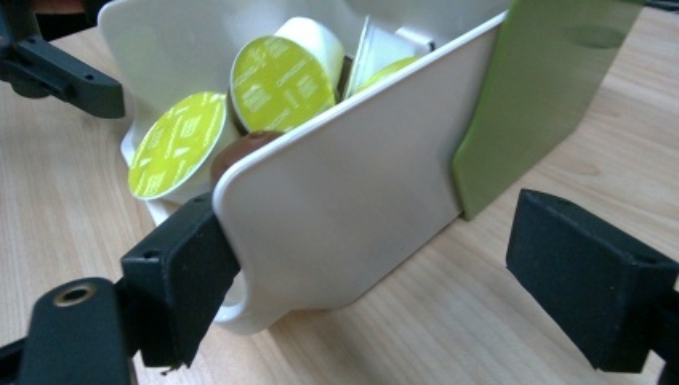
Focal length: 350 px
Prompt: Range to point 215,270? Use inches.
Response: 3.0

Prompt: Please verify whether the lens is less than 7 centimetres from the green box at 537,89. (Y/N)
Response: N.

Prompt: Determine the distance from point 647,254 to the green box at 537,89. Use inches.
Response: 4.0

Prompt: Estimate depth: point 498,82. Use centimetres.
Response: 11.8

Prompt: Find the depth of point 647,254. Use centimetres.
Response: 6.2

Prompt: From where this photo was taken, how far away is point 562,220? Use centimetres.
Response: 7.5

